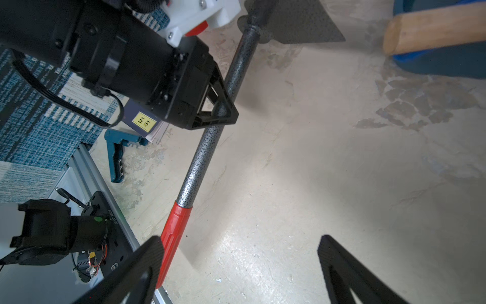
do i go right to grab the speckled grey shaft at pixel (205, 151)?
nope
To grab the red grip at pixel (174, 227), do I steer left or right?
left
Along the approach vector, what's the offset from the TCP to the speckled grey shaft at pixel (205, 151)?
0.128 m
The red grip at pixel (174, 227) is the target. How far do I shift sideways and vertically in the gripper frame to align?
left by 0.082 m and down by 0.085 m
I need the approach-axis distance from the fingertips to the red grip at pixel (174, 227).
0.085 m
